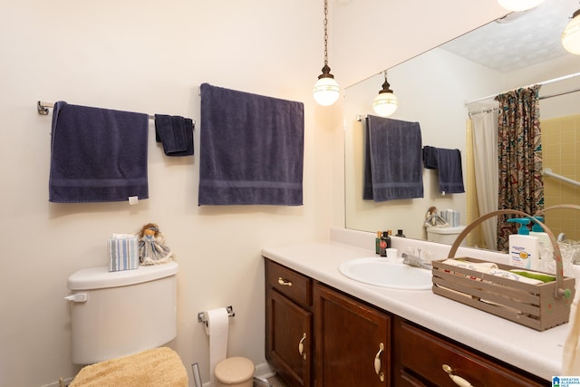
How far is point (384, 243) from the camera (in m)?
1.56
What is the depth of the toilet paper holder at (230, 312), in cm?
159.0
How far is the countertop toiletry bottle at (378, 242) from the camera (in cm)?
160.0
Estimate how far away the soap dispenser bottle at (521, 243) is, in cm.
96.8
